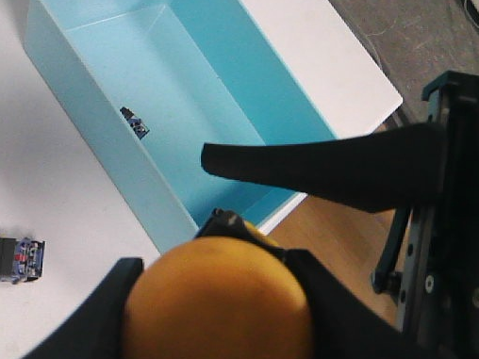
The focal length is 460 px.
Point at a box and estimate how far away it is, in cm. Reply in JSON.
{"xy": [147, 36], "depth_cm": 60.1}
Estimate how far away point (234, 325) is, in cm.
9.3
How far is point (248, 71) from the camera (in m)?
0.614
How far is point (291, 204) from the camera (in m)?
0.540
